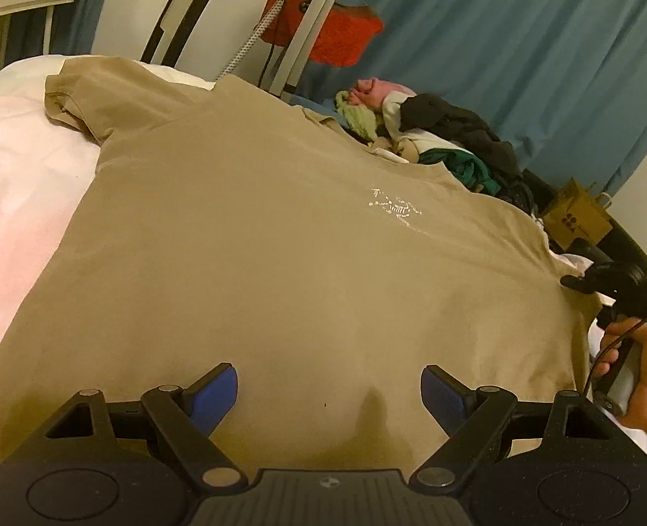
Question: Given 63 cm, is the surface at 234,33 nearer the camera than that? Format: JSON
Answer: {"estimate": false}

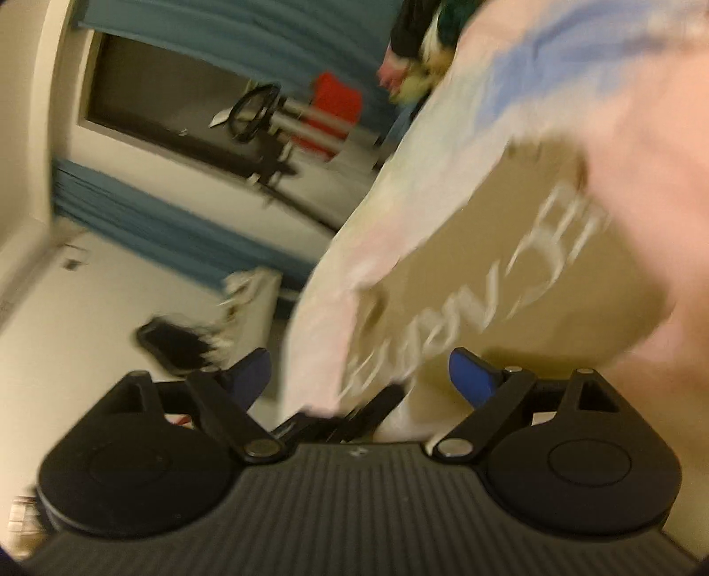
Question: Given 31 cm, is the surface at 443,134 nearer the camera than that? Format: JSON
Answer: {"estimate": false}

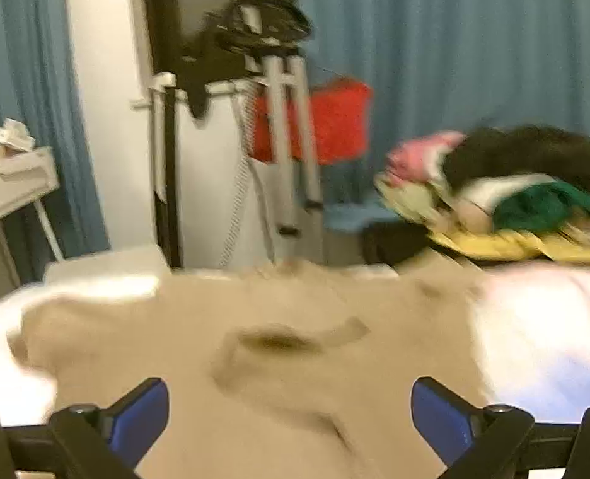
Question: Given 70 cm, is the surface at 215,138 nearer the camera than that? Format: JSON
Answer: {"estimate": false}

